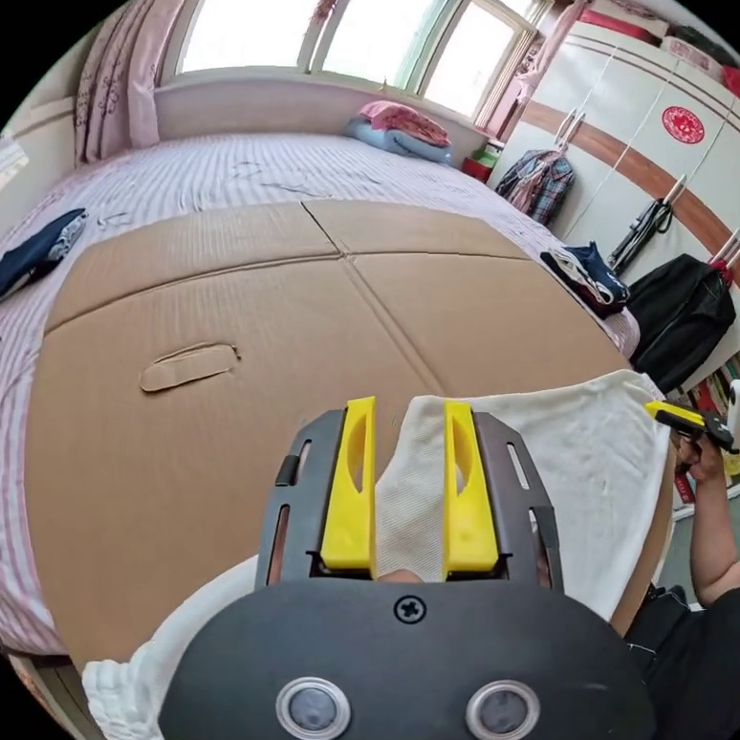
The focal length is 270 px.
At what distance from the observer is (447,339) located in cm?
45.5

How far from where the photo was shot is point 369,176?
1.135 meters

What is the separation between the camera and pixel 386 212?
0.758 m

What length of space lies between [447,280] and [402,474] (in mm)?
470

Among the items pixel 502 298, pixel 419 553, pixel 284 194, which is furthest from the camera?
pixel 284 194

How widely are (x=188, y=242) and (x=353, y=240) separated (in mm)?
364

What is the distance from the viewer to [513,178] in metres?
2.115

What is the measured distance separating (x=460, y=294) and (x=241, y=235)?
493 millimetres

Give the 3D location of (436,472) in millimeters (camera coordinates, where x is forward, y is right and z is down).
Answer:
(279, 73, 114)

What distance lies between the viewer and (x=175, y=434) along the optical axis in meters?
0.259

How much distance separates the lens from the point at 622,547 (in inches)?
10.32

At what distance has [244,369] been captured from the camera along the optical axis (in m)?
0.330

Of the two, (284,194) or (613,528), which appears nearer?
(613,528)

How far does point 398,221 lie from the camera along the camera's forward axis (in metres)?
0.738

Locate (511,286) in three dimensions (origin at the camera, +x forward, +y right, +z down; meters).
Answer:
(0.684, 0.394, -0.247)

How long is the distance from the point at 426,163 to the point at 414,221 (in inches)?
62.67

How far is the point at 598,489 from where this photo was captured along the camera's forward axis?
1.068 ft

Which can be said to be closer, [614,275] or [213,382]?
[213,382]

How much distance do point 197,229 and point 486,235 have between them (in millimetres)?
932

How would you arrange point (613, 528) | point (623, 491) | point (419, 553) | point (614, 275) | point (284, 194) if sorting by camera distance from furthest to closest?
point (614, 275)
point (284, 194)
point (623, 491)
point (613, 528)
point (419, 553)

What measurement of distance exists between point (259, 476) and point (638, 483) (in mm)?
694

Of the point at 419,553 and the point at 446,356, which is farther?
the point at 446,356

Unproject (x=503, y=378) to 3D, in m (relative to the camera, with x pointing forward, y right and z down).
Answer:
(0.433, 0.231, 0.011)
